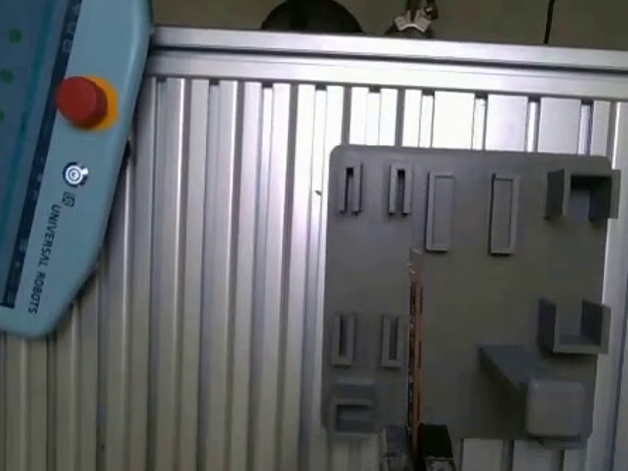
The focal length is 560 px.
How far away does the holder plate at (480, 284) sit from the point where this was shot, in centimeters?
About 40.3 cm.
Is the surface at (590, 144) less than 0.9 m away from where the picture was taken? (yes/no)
Yes.
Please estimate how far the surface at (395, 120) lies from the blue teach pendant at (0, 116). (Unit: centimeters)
About 27.8 cm.
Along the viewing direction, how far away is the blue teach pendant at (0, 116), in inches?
About 16.3 in.
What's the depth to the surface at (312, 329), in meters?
About 0.425 m.
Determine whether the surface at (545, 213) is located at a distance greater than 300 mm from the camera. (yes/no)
Yes.
